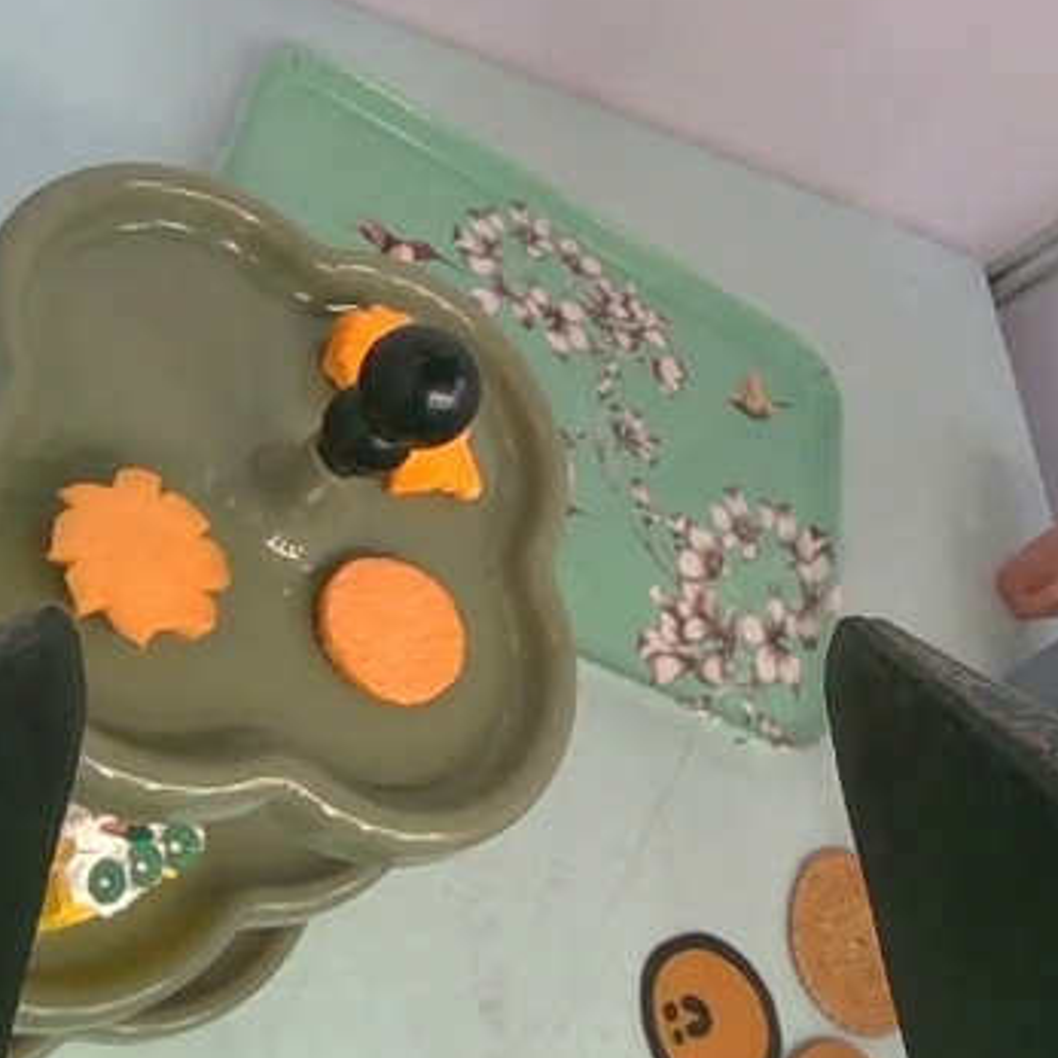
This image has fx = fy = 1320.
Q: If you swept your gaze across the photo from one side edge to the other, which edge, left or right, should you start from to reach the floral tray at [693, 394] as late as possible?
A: left
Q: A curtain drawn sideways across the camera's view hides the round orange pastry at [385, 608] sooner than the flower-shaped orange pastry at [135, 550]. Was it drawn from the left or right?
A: right
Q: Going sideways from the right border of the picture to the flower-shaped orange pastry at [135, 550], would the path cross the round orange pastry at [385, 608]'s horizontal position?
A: yes
